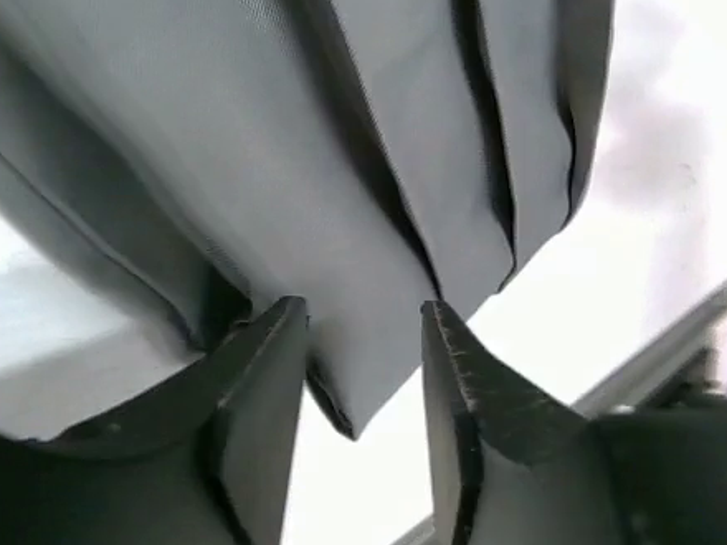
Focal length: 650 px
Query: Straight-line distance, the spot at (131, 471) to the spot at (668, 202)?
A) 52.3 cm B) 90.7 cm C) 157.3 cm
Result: A) 52.3 cm
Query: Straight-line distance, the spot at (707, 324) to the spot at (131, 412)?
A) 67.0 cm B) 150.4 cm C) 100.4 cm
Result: A) 67.0 cm
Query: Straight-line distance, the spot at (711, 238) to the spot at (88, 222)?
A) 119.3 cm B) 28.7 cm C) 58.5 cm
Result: C) 58.5 cm
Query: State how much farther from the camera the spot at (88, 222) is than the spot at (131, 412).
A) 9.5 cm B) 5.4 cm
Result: A) 9.5 cm
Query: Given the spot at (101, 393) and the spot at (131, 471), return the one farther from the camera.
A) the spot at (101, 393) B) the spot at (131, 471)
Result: A) the spot at (101, 393)
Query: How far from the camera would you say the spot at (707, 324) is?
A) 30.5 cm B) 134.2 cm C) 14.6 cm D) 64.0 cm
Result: D) 64.0 cm
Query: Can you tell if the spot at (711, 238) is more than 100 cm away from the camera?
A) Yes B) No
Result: B) No
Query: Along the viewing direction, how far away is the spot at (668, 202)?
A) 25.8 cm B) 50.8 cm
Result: B) 50.8 cm
